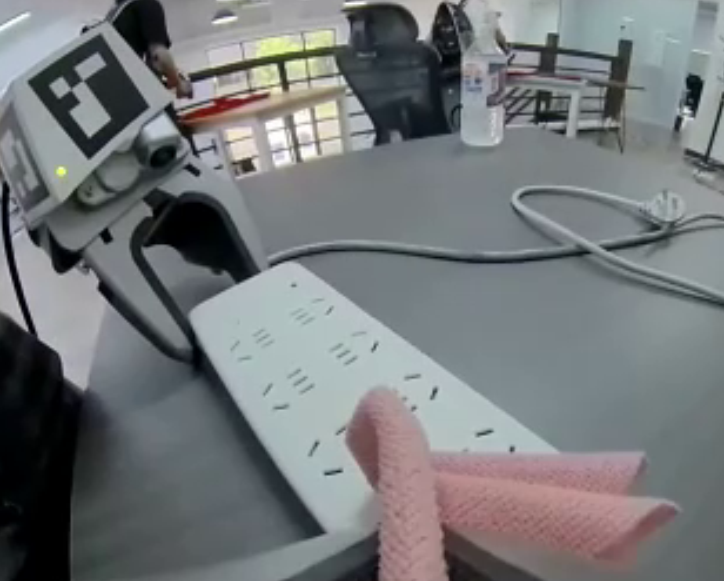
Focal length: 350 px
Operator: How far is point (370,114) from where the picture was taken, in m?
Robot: 1.56
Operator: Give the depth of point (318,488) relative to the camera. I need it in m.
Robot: 0.13
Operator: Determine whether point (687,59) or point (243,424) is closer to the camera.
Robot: point (243,424)
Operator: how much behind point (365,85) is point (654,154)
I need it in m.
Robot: 1.92
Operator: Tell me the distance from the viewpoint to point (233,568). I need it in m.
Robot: 0.12
